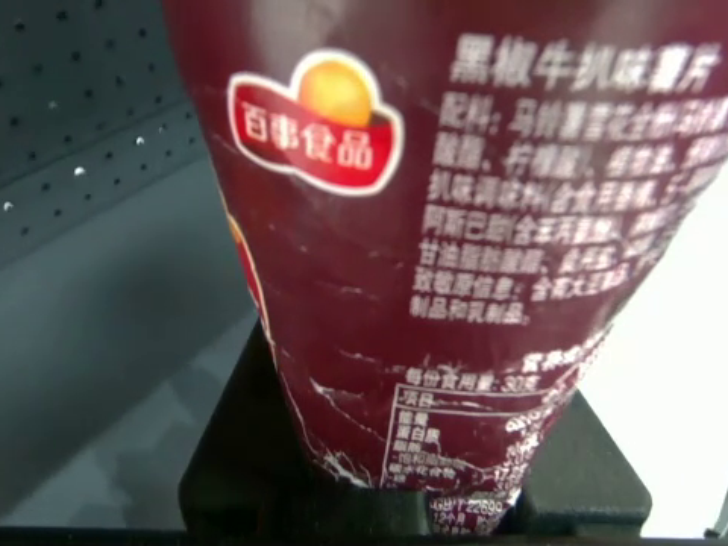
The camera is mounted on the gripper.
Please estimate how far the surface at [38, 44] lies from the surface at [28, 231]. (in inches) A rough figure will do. 5
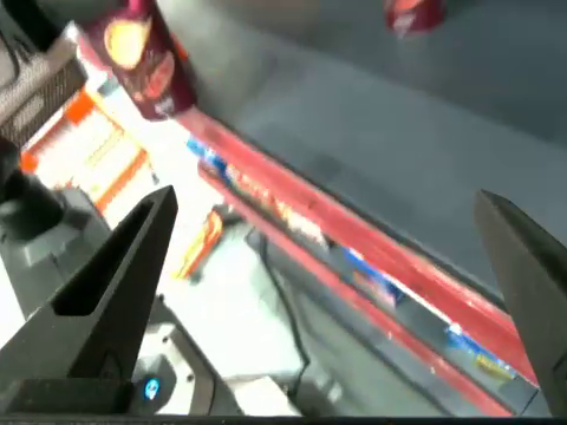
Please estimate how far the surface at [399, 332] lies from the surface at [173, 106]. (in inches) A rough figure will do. 21
